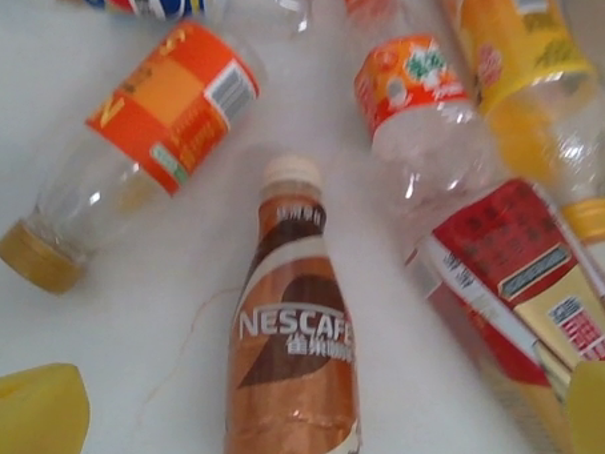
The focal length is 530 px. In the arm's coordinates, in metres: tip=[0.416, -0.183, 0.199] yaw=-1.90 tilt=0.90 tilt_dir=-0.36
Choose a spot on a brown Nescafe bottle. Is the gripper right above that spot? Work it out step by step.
Brown Nescafe bottle: at (292, 421)
Where the gripper would land: (314, 419)
Offset right in the image ≈ -0.009 m
Offset up in the image ≈ 0.000 m
Image right, in the arm's axes = (cos(yaw), sin(yaw)) = (cos(-1.90), sin(-1.90)) = (-0.323, -0.946)
Image up, in the arm's axes = (-sin(yaw), cos(yaw)) = (0.946, -0.323)
Move = offset right × image right + offset up × image up = -0.009 × (-0.323, -0.946) + 0.000 × (0.946, -0.323) = (0.003, 0.009) m
Target = tip + move = (0.416, -0.183) + (0.003, 0.009) = (0.419, -0.174) m
Distance to move = √(0.003² + 0.009²) = 0.009 m
Lined up (within 0.02 m)? 0.009 < 0.02, so yes
